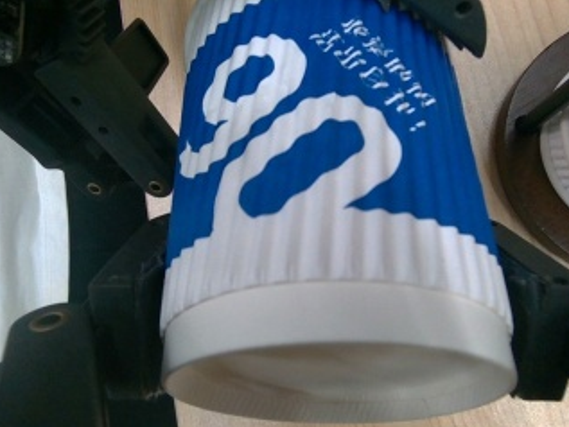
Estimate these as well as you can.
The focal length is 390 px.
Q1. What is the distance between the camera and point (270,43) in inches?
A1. The range from the camera to point (270,43) is 2.5 in.

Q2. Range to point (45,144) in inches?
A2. The depth of point (45,144) is 4.5 in.

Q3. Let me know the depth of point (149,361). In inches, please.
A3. The camera sees point (149,361) at a depth of 2.7 in.

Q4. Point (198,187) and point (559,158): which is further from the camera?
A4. When point (198,187) and point (559,158) are compared by camera distance, the farther is point (559,158).

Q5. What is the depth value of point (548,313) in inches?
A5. Measured from the camera, point (548,313) is 2.6 in away.

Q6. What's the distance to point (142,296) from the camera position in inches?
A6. Point (142,296) lies at roughly 2.6 in from the camera.

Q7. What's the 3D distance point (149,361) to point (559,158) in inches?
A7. The distance separating point (149,361) and point (559,158) is roughly 5.9 in.

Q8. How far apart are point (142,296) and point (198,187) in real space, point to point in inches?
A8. The segment joining point (142,296) and point (198,187) has a length of 0.8 in.

